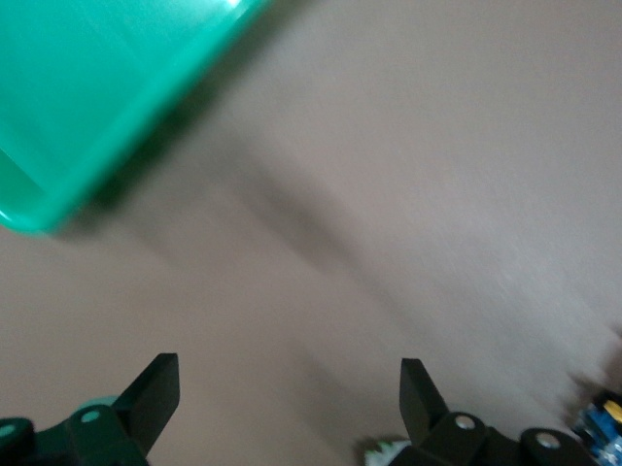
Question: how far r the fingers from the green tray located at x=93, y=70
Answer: Distance is 204 mm.

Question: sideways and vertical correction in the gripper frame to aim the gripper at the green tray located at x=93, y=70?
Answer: It's 117 mm to the left and 154 mm up.

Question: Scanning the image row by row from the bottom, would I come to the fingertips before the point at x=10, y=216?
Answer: Yes.

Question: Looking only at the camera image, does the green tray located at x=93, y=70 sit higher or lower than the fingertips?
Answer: The green tray located at x=93, y=70 is higher in the camera image.

